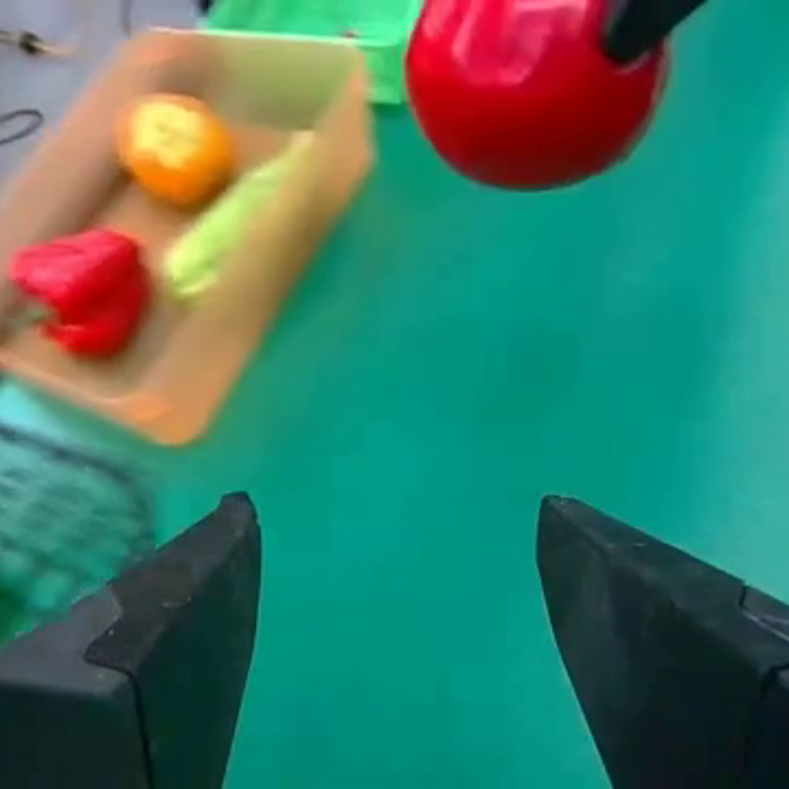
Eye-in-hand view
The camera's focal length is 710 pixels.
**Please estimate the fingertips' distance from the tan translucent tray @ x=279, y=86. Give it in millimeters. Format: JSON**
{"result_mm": 424}

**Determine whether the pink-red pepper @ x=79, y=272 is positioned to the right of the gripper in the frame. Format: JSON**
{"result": false}

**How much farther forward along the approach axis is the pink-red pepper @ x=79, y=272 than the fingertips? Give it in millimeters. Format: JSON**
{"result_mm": 291}

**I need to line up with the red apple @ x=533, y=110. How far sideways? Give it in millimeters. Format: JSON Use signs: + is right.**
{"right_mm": 39}

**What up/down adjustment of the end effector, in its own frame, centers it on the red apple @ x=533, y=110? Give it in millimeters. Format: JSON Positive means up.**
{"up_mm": 63}

